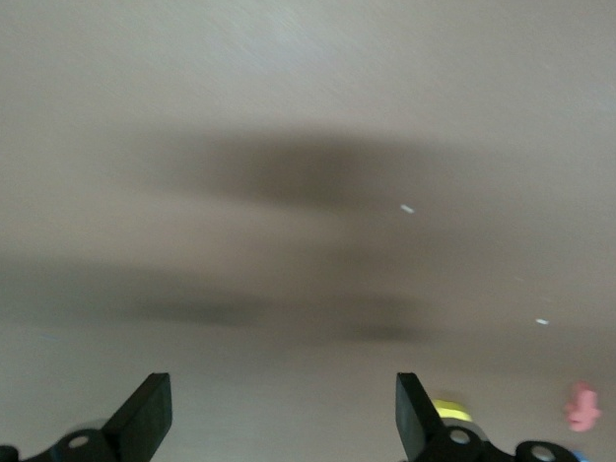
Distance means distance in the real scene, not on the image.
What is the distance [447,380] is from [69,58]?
0.874 ft

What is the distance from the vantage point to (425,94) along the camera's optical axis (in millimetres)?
178

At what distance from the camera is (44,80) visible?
172 mm

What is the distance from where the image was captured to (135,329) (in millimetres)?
218

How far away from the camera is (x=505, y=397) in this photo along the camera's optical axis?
242 mm

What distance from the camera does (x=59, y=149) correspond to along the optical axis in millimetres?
183

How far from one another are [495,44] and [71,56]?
0.622 feet

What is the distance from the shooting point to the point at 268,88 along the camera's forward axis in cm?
17.6

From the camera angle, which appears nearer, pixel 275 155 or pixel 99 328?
pixel 275 155

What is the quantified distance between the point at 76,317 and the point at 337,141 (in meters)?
0.175

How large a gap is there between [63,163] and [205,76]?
8.2cm

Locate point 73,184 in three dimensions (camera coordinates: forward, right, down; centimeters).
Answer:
(18.9, -11.6, -2.3)

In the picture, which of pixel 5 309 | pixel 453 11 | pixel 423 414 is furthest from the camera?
pixel 5 309

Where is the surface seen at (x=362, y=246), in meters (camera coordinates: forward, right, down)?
(0.204, 0.029, 0.008)

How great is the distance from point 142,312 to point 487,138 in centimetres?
20.5

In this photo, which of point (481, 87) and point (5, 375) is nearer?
point (481, 87)

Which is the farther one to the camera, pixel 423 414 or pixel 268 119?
pixel 268 119

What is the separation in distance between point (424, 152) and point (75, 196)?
17.5 centimetres

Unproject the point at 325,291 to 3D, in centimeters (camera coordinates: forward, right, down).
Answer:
(21.2, 1.0, 3.3)

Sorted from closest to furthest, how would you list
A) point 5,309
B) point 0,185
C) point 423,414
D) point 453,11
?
point 423,414
point 453,11
point 0,185
point 5,309

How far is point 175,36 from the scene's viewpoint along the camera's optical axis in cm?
16.8

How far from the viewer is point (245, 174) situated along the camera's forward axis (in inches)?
7.45

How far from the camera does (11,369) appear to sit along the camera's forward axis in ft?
0.737
